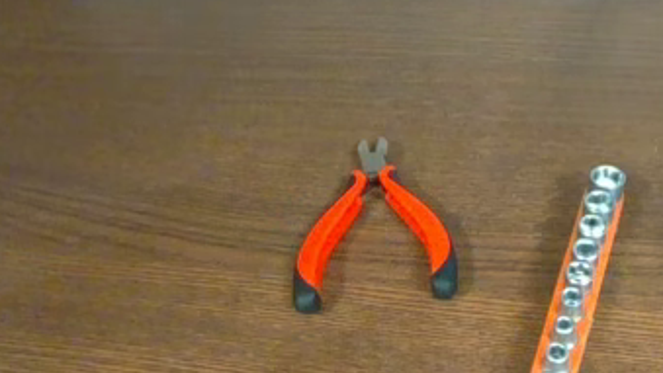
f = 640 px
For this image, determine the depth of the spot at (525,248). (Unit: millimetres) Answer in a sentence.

That's 278 mm.

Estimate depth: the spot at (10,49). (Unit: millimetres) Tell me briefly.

Roughly 514 mm.

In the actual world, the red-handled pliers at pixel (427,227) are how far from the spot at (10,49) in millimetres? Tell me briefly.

About 373 mm apart.

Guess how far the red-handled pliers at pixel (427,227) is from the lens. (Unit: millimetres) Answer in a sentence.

The depth is 285 mm.

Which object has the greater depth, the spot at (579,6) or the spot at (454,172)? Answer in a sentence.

My answer is the spot at (579,6).

